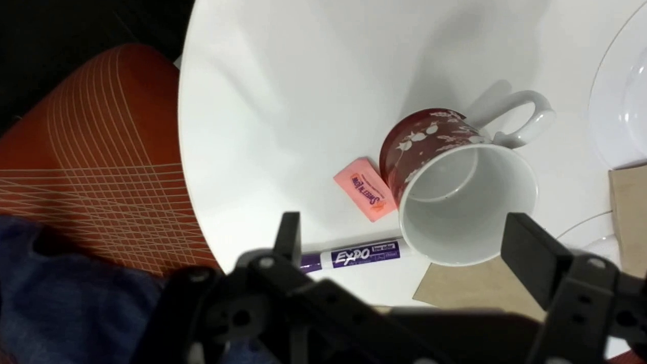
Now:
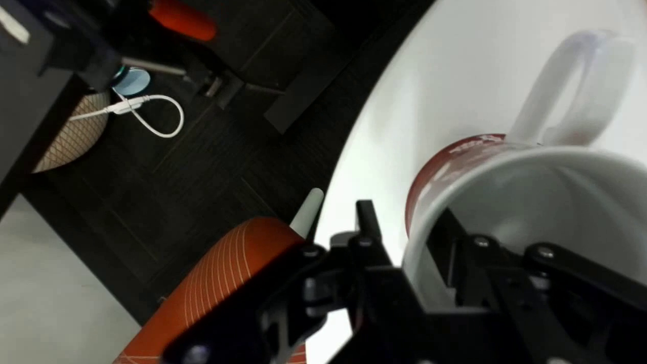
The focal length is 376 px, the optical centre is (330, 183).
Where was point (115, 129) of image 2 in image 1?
out of view
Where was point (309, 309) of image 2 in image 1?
on the gripper
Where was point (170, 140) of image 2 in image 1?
out of view
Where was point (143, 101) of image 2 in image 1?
out of view
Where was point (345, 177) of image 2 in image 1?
out of view
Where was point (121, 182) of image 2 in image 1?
out of view
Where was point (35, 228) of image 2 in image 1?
out of view
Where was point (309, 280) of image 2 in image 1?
on the gripper
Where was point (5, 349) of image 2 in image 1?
out of view
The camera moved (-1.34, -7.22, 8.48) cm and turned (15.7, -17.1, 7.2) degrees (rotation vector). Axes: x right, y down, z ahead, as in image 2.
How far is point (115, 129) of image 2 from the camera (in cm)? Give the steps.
Same point in image 1: out of view, so can't triangulate
Depth ≈ 106.9 cm
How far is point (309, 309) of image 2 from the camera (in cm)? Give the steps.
Same point in image 1: it moves with the camera, so can't triangulate
Depth ≈ 12.0 cm
